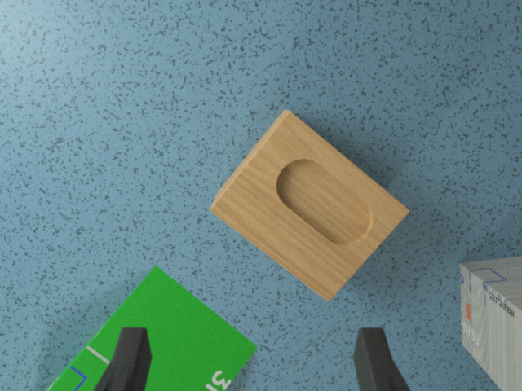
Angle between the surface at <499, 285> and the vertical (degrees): 0°
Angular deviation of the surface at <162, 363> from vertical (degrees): 70°
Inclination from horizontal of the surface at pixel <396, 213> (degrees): 0°
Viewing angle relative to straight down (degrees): 11°
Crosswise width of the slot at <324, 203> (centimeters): 3.3 cm
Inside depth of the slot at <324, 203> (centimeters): 0.6 cm
